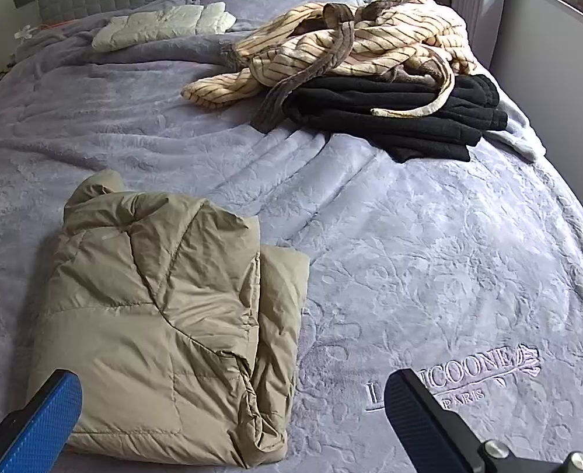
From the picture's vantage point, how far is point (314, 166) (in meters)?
0.581

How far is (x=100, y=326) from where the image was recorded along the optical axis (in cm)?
28.0

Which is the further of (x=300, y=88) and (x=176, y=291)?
(x=300, y=88)

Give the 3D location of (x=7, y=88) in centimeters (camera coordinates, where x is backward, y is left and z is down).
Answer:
(-97.2, 104.3, -61.3)

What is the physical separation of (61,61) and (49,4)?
589 mm

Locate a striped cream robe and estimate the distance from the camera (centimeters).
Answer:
(352, 37), 60.2 centimeters

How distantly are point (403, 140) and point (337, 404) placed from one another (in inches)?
18.24

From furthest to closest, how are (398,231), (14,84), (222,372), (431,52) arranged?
(14,84) > (431,52) > (398,231) > (222,372)

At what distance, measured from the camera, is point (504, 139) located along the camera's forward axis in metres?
0.646

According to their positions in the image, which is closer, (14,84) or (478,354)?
(478,354)

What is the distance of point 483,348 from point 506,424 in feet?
0.337

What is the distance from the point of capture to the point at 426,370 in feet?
1.217

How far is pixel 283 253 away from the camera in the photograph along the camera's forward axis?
38.0cm

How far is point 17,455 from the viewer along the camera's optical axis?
55 millimetres

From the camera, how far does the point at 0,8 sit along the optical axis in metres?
1.213

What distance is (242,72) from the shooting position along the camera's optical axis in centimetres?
77.6

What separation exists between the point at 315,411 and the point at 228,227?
205 mm

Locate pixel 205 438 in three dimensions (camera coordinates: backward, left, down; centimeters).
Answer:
(-24.5, 6.4, 15.9)

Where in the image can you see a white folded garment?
(160, 22)

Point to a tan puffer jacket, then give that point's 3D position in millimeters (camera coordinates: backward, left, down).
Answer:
[166,328], at (-291, 108, 80)

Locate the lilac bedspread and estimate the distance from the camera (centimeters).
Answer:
(446,281), 44.8 centimeters
